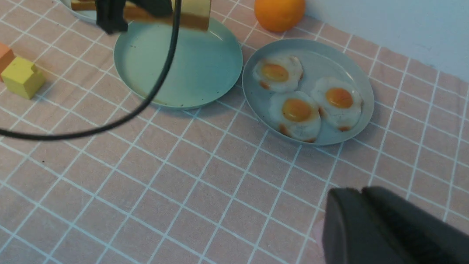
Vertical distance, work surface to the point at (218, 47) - 0 in
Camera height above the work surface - 18 in
